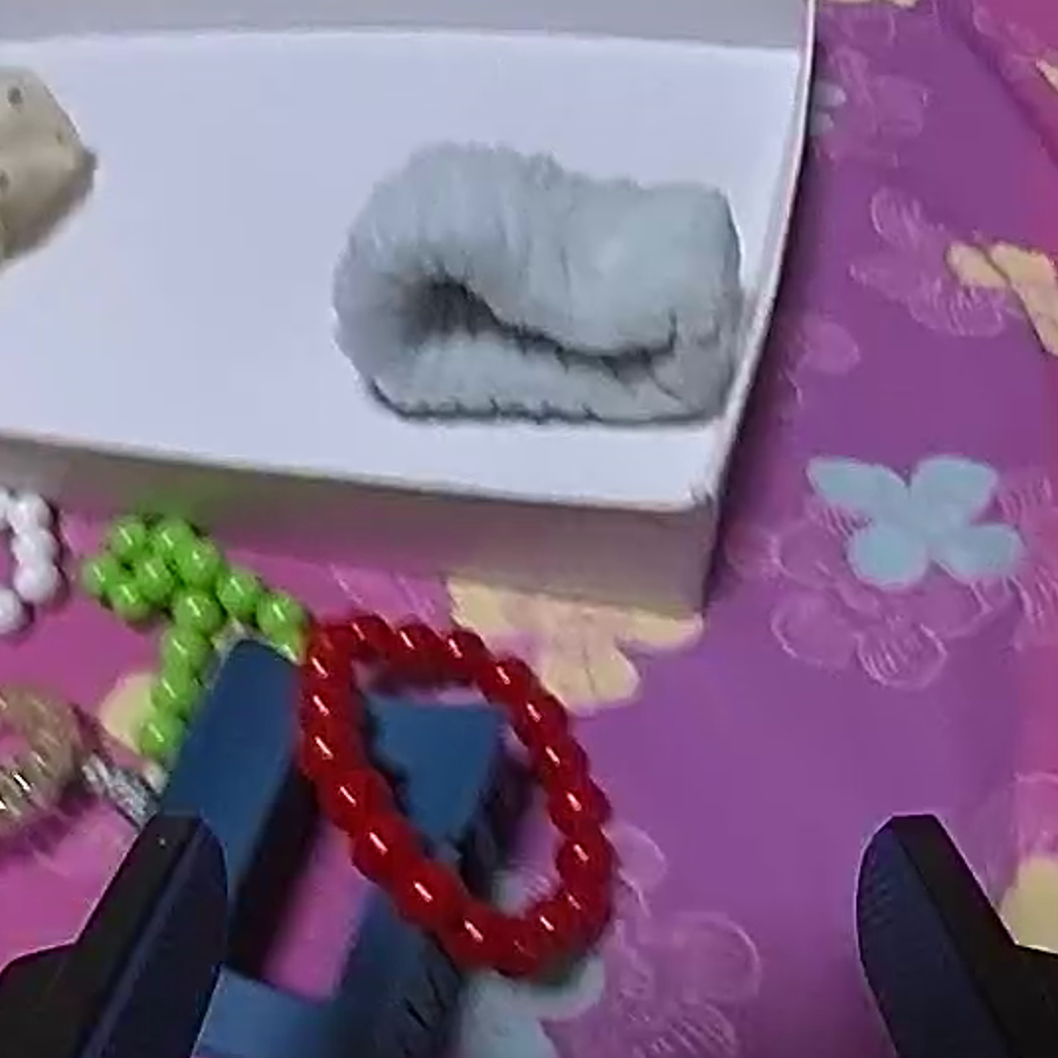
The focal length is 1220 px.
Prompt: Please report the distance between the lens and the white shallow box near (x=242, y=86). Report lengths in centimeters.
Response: Approximately 35.2 cm.

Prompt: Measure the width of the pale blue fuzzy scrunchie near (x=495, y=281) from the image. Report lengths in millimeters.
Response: Best guess: 54 mm.

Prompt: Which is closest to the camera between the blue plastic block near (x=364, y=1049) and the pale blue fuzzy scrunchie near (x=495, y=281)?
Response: That would be the blue plastic block.

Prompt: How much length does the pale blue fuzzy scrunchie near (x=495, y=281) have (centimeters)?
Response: Probably 7.9 cm.

